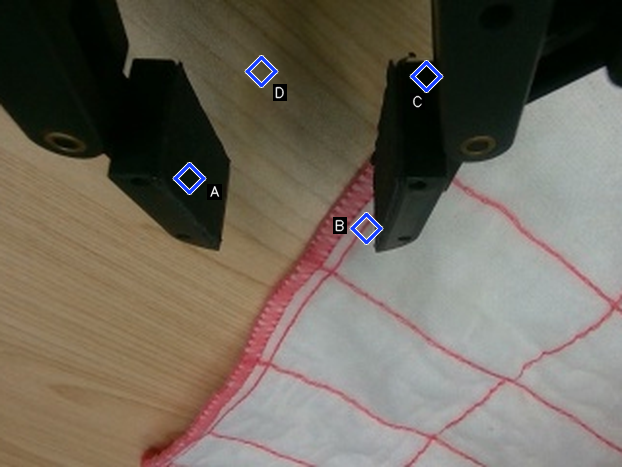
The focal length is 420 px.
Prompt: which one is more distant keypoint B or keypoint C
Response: keypoint B

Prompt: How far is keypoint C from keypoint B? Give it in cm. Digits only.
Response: 6.2

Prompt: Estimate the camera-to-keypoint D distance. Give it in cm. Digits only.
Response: 11.0

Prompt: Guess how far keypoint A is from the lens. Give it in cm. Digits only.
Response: 8.1

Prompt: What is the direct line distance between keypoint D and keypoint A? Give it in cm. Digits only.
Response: 4.4

